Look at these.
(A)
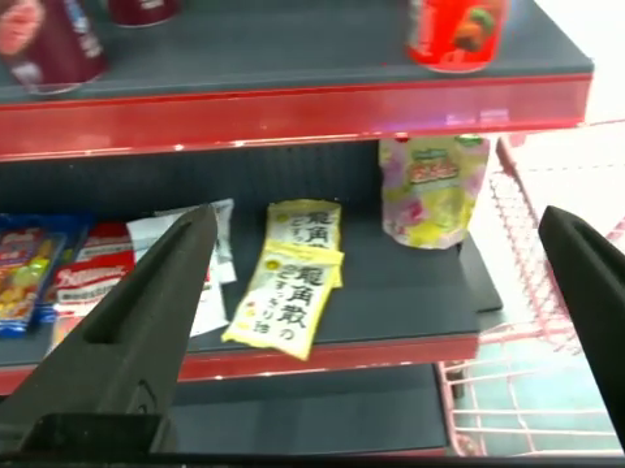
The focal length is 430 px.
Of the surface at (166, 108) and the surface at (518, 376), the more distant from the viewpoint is the surface at (518, 376).
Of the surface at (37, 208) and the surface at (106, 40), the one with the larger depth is the surface at (37, 208).
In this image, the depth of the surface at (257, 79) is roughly 31 cm.
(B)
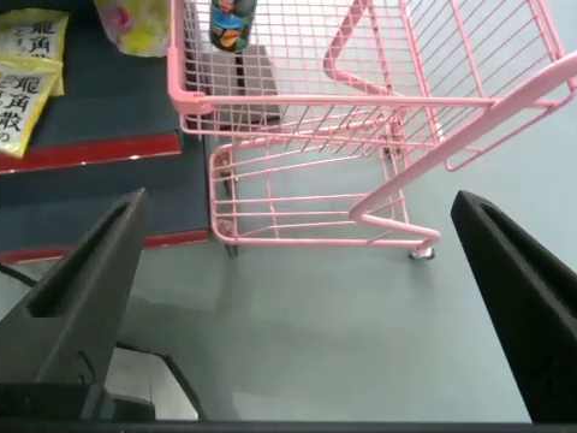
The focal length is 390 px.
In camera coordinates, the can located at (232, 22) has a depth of 57 cm.
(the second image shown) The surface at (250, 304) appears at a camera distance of 110 cm.
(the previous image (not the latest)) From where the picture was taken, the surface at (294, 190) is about 79 cm away.
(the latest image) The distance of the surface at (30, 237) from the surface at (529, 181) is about 150 cm.
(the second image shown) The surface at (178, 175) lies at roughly 109 cm from the camera.
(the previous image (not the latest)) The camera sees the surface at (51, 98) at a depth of 32 cm.
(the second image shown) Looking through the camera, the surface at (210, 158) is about 111 cm away.
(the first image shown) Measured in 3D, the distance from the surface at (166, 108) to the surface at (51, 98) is 8 cm.
